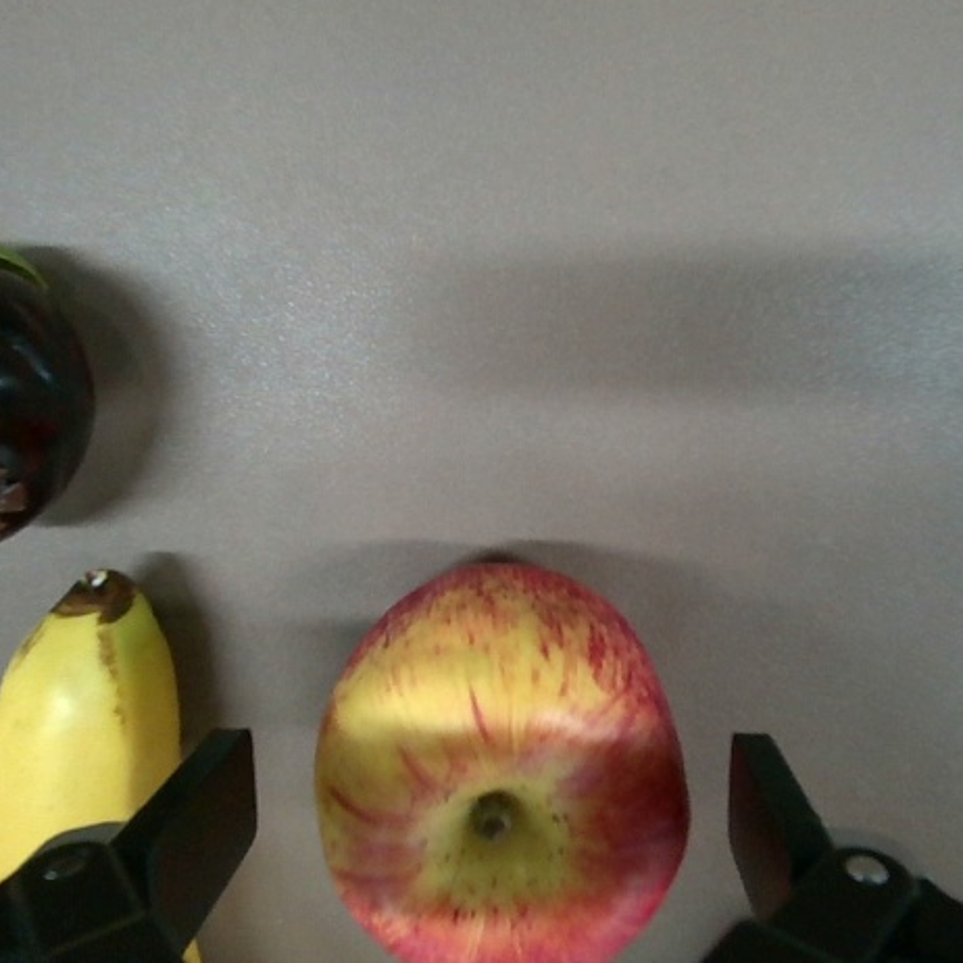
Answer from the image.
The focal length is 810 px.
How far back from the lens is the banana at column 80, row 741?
Roughly 16.4 cm
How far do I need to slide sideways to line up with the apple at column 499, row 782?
0.3 cm to the right
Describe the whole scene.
A red and yellow apple sits on a plain grey surface between the two black fingers of a gripper. To the left are a yellow banana, partly hidden by one finger, and a dark, glossy, rounded object with a bit of green at its top, cut off by the edge of the photo. The rest of the surface is empty apart from soft shadows.
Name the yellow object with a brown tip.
A banana
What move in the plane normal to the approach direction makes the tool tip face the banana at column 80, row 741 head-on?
8.4 cm to the left, 0.7 cm up
